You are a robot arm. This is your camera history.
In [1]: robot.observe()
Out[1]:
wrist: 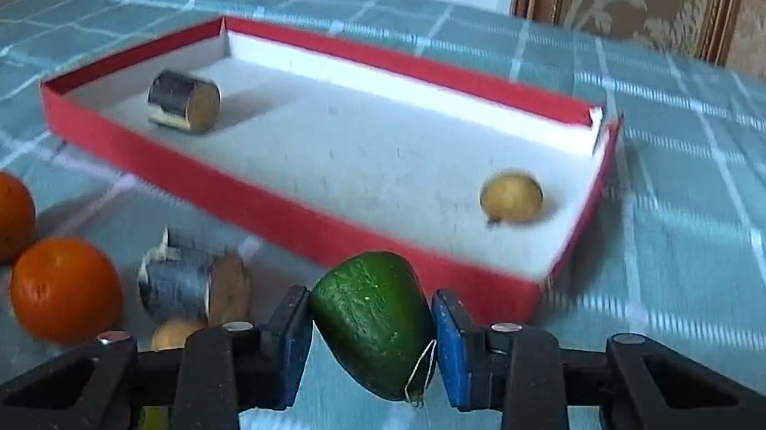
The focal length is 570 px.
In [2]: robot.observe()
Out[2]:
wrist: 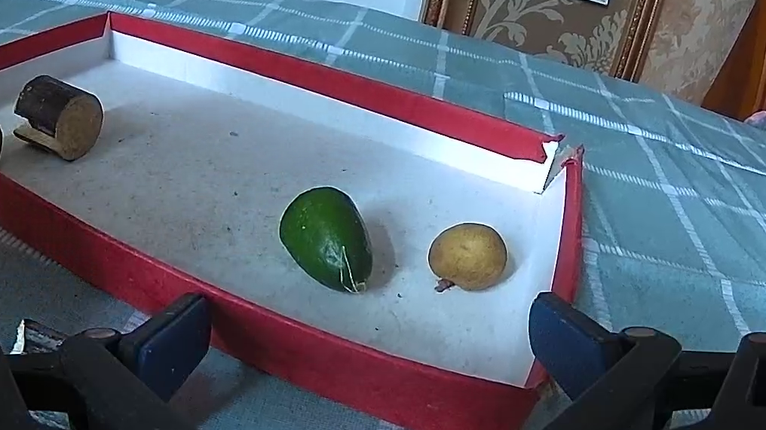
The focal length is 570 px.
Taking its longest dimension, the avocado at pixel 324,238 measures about 0.042 metres.
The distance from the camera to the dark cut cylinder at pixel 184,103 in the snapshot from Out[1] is 0.310 metres.
